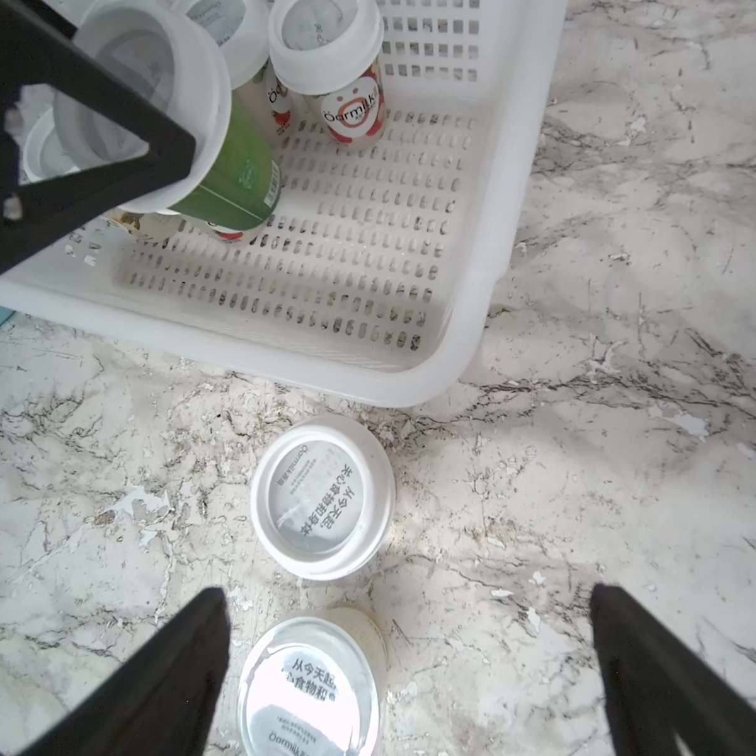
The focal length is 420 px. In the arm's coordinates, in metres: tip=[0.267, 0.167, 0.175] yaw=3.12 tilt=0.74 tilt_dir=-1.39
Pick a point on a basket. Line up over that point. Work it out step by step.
Basket: at (348, 305)
Spot straight below the gripper: (453, 542)
Offset right in the picture ≈ -0.069 m
Offset up in the picture ≈ 0.147 m
Picture right, in the arm's axes = (cos(yaw), sin(yaw)) = (cos(3.12), sin(3.12)) = (-1.000, 0.022)
Picture up, in the arm's axes = (-sin(yaw), cos(yaw)) = (-0.022, -1.000)
Move = offset right × picture right + offset up × picture up = -0.069 × (-1.000, 0.022) + 0.147 × (-0.022, -1.000) = (0.066, -0.149) m
Target = tip + move = (0.267, 0.167) + (0.066, -0.149) = (0.333, 0.018) m
Length of the move = √(0.066² + (-0.149)²) = 0.163 m
Lined up already (within 0.02 m)? 0.163 ≥ 0.02, so no
